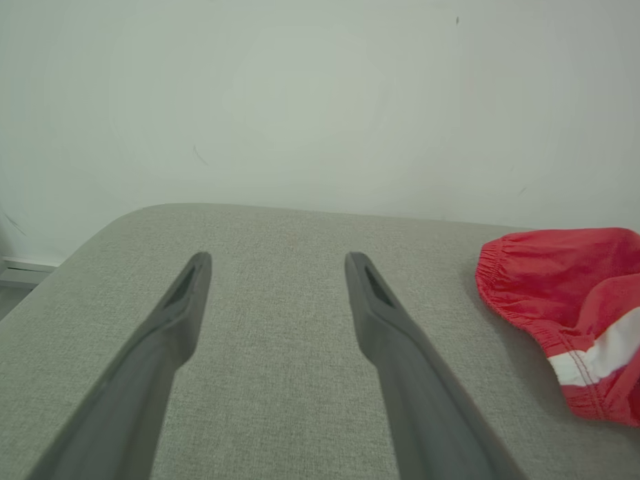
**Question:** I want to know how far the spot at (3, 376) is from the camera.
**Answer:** roughly 21.1 centimeters

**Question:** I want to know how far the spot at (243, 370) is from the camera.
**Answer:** roughly 22.9 centimeters

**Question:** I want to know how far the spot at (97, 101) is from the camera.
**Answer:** roughly 51.4 centimeters

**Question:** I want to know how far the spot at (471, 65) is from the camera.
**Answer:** roughly 50.4 centimeters

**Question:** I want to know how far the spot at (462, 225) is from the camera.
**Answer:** roughly 45.6 centimeters

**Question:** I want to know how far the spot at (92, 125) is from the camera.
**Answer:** roughly 53.4 centimeters

